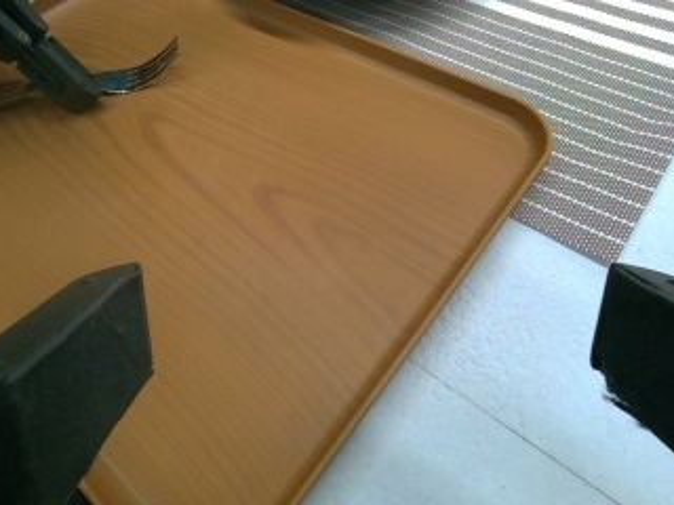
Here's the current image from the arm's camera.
Q1. How far off is point 384,129 from whoever took this picture? No need to be exact.
A1. Estimated at 26 cm.

Q2. Of the two, point 635,66 and point 264,413, which is closest to the camera?
A2. That would be point 264,413.

Q3. Distance of point 1,354 relative to point 302,228? No need to be exact.
A3. Straight line: 17 cm.

Q4. What's the depth of point 466,137 in this frame? No need to be exact.
A4. The depth is 25 cm.

Q5. Depth estimate for point 1,354, please. No need to be exact.
A5. Somewhere near 6 cm.

Q6. Depth of point 302,228 from the viewer? No need to be exact.
A6. It's roughly 23 cm from the lens.

Q7. What is the depth value of point 167,459? No need to be exact.
A7. The camera is 17 cm from point 167,459.

